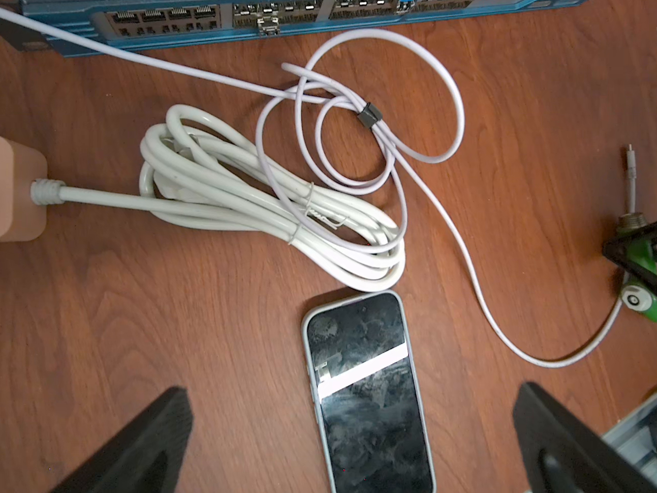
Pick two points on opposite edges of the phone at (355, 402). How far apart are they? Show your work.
Real size: about 7.6 cm
Edge pixels: (315, 410), (418, 392)
Size in the image = sqrt((418 - 315)^2 + (410 - 392)^2) = 105 px
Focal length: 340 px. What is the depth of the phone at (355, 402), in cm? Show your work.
Distance from the camera = focal length * real size / size in the image = 340 * 7.6 / 105 = 24.6 cm
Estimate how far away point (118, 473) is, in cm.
6.5
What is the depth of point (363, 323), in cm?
24.1
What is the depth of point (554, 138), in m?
0.32
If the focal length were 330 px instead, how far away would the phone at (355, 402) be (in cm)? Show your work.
Distance from the camera = focal length * real size / size in the image = 330 * 7.6 / 105 = 23.9 cm
